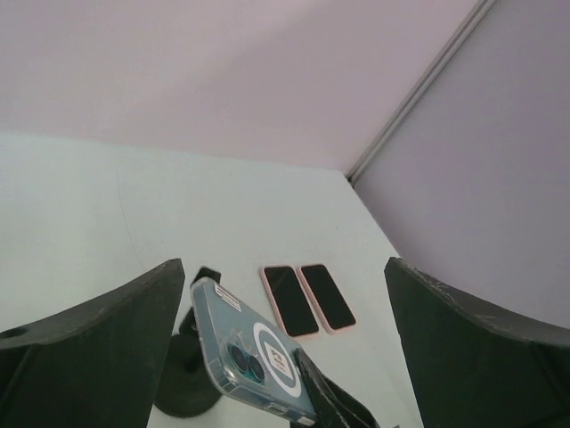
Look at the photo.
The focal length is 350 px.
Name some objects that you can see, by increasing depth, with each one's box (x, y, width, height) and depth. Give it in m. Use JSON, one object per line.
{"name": "black phone stand", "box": [154, 267, 68, 151], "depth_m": 0.451}
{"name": "red smartphone", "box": [260, 266, 59, 71], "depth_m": 0.630}
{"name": "red smartphone", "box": [298, 264, 58, 69], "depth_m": 0.699}

